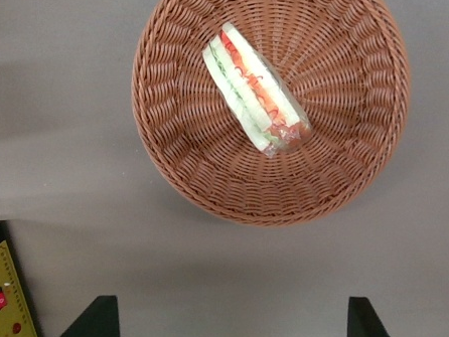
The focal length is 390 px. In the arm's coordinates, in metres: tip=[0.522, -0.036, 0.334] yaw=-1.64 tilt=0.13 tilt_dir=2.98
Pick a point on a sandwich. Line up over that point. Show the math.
Sandwich: pixel (254, 93)
Spot straight below the gripper: (257, 140)
Error right in the picture ≈ 0.000 m
Error up in the picture ≈ 0.066 m
Picture right, in the arm's axes = (cos(yaw), sin(yaw)) = (cos(-1.64), sin(-1.64)) = (-0.069, -0.998)
Picture up, in the arm's axes = (-sin(yaw), cos(yaw)) = (0.998, -0.069)
Move = error right * picture right + error up * picture up = 0.000 * (-0.069, -0.998) + 0.066 * (0.998, -0.069) = (0.066, -0.005) m
Target = tip + move = (0.522, -0.036) + (0.066, -0.005) = (0.588, -0.041) m
Distance to move = sqrt(0.066^2 + (-0.005)^2) = 0.066 m
Lined up to begin with (within 0.02 m)? 0.066 >= 0.02, so no
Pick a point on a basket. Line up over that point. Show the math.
Basket: pixel (183, 163)
Spot straight below the gripper: (257, 140)
Error right in the picture ≈ -0.085 m
Error up in the picture ≈ -0.019 m
Picture right, in the arm's axes = (cos(yaw), sin(yaw)) = (cos(-1.64), sin(-1.64)) = (-0.069, -0.998)
Picture up, in the arm's axes = (-sin(yaw), cos(yaw)) = (0.998, -0.069)
Move = error right * picture right + error up * picture up = -0.085 * (-0.069, -0.998) + (-0.019) * (0.998, -0.069) = (-0.013, 0.086) m
Target = tip + move = (0.522, -0.036) + (-0.013, 0.086) = (0.509, 0.050) m
Distance to move = sqrt((-0.013)^2 + 0.086^2) = 0.087 m
Lined up to begin with (within 0.02 m)? 0.087 >= 0.02, so no
